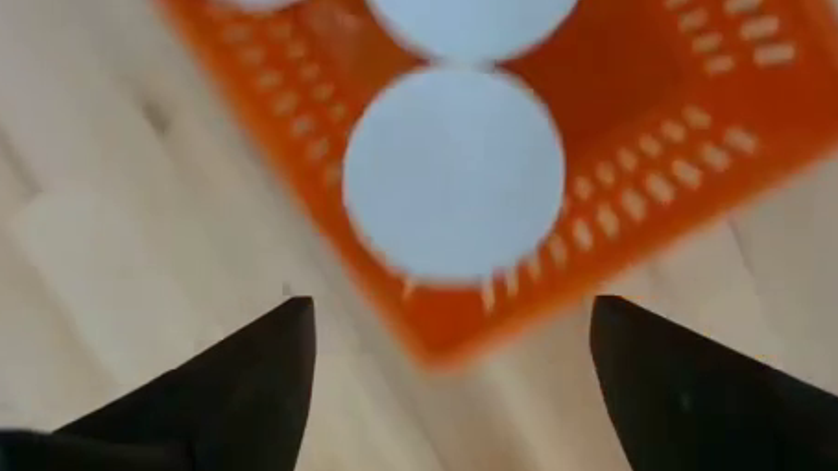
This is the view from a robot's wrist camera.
Prompt: gap between jaw tips and the orange basket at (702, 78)?
Response: Straight-line range from the fingertips to the orange basket: 11.1 cm.

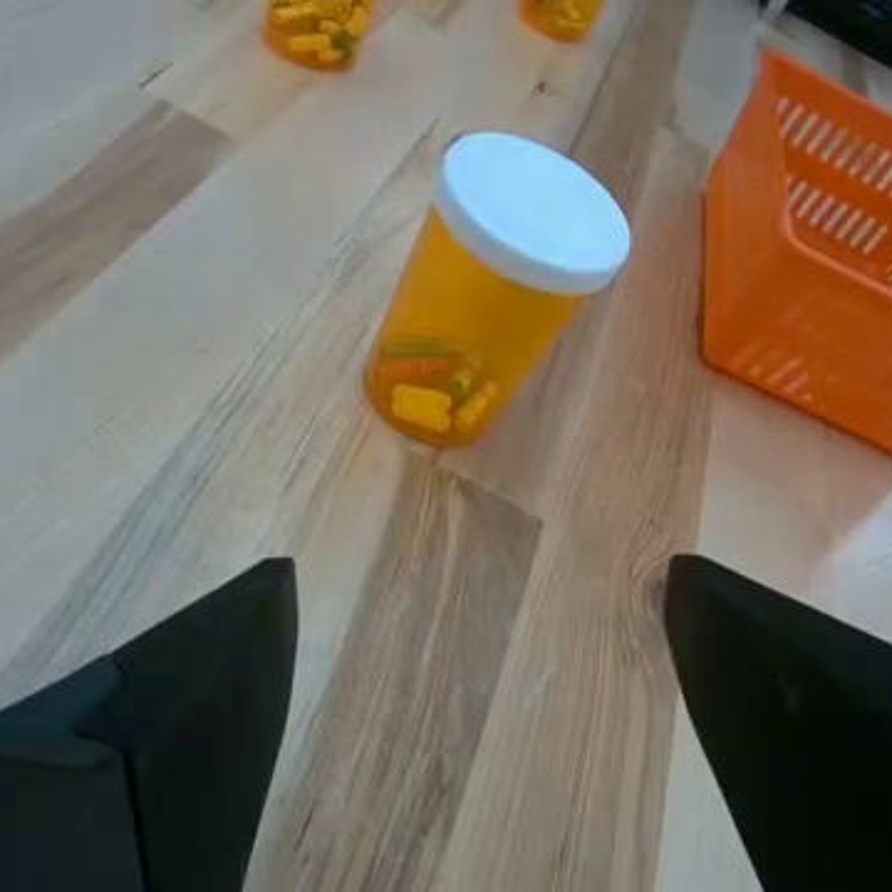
Prompt: gap between jaw tips and the white cap at (529, 211)?
Response: Straight-line range from the fingertips to the white cap at (529, 211): 9.3 cm.

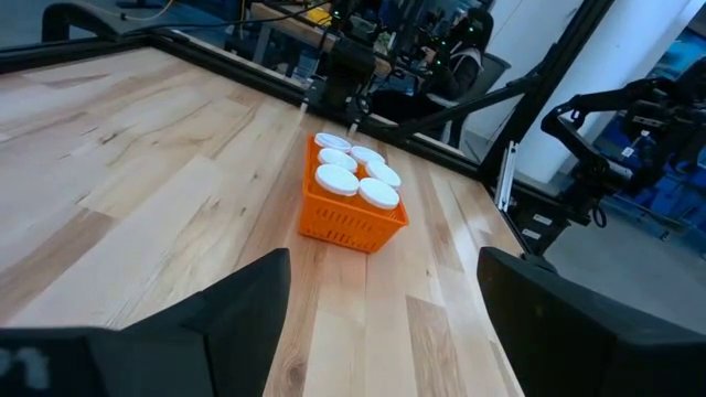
Prompt: gap between jaw tips and the orange basket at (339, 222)?
Response: Straight-line range from the fingertips to the orange basket: 24.9 cm.

